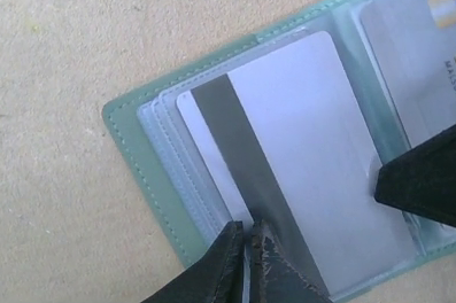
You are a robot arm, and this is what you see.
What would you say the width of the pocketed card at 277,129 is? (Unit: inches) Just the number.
2.3
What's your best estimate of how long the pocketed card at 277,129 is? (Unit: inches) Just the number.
3.7
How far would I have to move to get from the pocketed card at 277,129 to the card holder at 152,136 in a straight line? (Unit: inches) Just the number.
1.7
